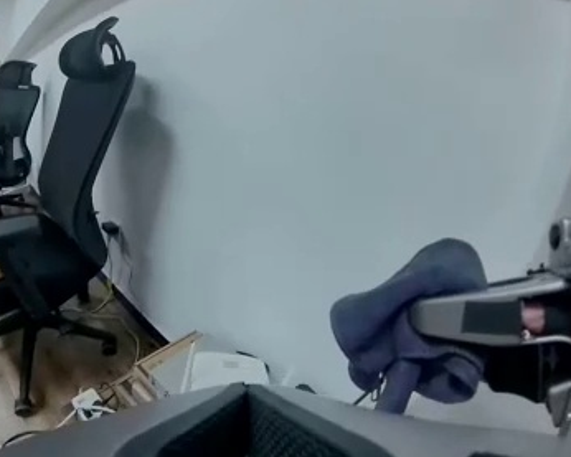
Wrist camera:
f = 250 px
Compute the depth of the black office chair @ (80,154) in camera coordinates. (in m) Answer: Approx. 0.547m
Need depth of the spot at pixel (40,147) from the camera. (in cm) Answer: Approx. 140.0cm
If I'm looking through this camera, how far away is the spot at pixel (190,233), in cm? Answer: Approx. 69.7cm
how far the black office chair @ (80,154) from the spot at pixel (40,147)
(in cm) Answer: Approx. 167.0cm
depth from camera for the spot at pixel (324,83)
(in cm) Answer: Approx. 45.6cm
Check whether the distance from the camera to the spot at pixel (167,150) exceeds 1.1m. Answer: No
